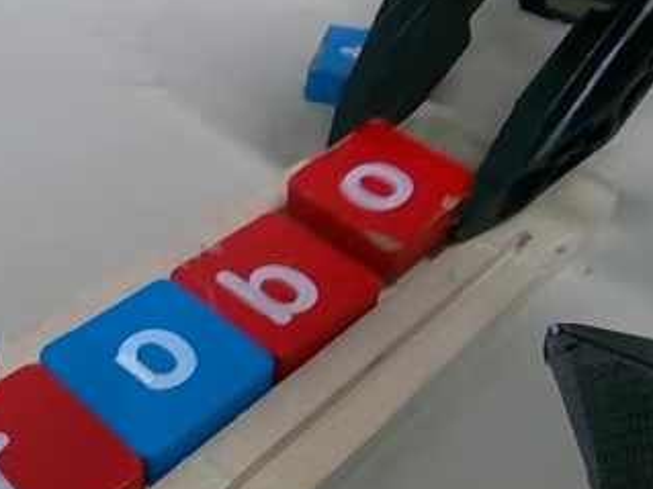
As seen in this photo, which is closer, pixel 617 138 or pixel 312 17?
pixel 617 138

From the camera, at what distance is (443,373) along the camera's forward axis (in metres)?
0.152

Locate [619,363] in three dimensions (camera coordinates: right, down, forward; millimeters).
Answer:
(30, 13, 89)

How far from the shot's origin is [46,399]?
126mm

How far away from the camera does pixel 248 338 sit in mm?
143

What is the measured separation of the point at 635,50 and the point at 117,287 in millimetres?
114

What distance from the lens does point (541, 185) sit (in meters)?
0.178

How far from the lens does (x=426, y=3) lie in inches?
7.82

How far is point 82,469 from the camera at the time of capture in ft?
0.385

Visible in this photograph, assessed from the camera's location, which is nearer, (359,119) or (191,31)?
(359,119)

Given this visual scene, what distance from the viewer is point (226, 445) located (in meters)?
0.130

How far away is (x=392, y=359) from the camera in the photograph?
0.495ft

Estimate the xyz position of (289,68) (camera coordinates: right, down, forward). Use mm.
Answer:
(-11, -50, 240)

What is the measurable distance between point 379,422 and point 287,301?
0.095ft

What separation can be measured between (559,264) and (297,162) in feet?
0.212

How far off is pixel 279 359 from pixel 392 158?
0.062 m

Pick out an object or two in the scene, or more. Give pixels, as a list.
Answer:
- blue block [334,64]

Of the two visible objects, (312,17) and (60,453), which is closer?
(60,453)
